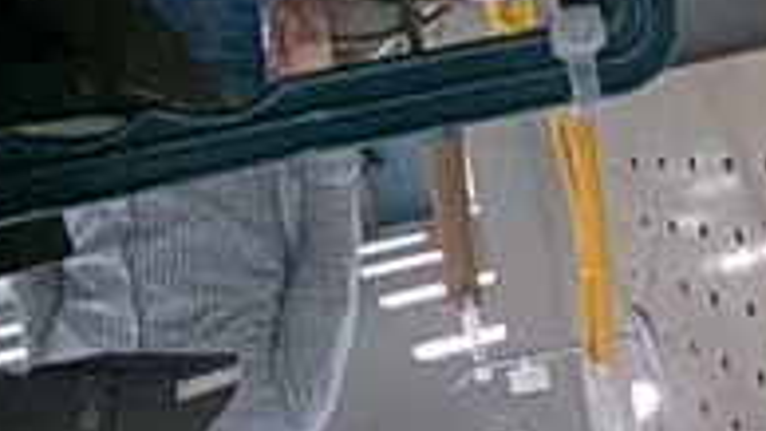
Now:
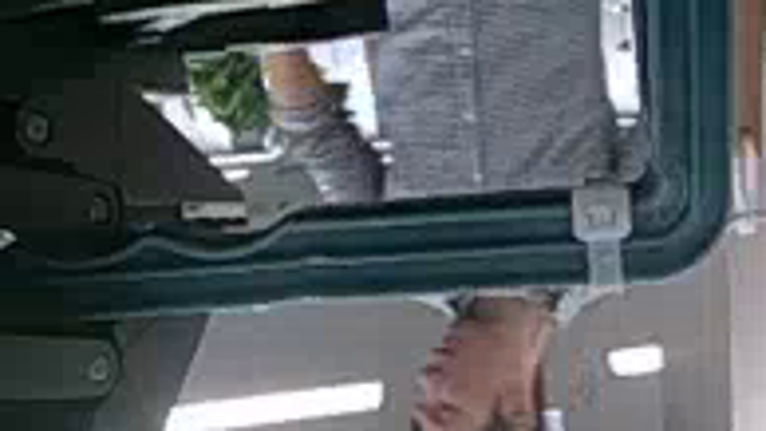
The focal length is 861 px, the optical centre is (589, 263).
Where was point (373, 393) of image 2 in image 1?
out of view
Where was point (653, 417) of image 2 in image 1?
out of view
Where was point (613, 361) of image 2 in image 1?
out of view
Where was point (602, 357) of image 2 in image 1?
out of view
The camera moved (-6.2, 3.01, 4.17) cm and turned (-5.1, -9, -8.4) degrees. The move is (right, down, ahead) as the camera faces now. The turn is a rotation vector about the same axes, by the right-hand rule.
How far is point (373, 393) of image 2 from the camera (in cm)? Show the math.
Match in image 1: out of view, so can't triangulate
Estimated depth ≈ 374.8 cm
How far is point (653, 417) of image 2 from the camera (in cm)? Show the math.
Match in image 1: out of view, so can't triangulate
Estimated depth ≈ 337.8 cm
